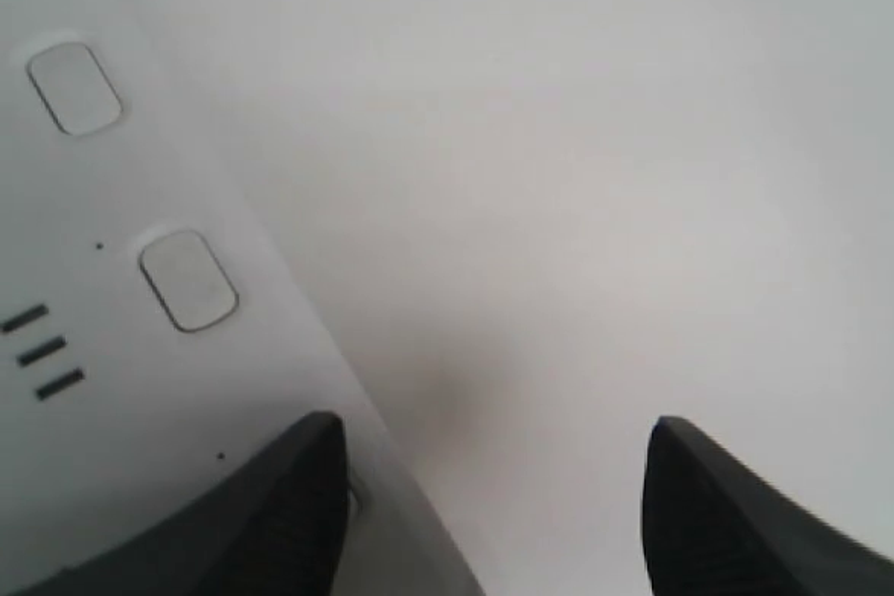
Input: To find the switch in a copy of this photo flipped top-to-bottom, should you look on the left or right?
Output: left
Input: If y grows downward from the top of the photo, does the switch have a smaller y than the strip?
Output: yes
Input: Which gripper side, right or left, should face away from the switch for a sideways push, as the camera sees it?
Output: right
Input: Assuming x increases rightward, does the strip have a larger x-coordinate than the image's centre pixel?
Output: no
